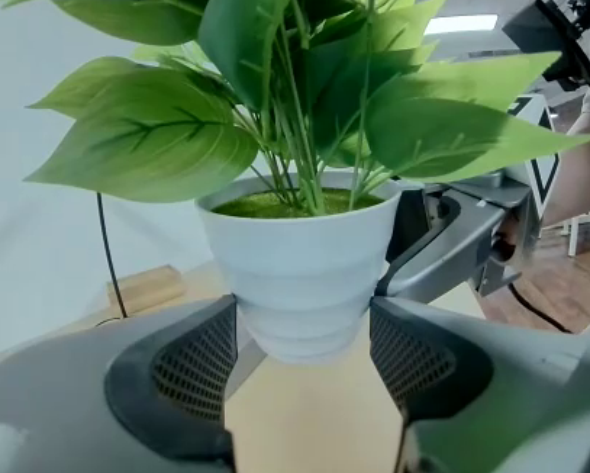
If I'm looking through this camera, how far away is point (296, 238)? 6.4 centimeters
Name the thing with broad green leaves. A leafy potted plant, possibly artificial.
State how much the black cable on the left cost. Can't tell from the photo.
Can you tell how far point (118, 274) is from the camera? 57.1 centimeters
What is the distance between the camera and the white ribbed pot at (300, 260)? 6.8 centimeters
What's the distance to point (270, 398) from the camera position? 29.3 centimeters
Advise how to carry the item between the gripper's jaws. Keep it upright and grip it gently.
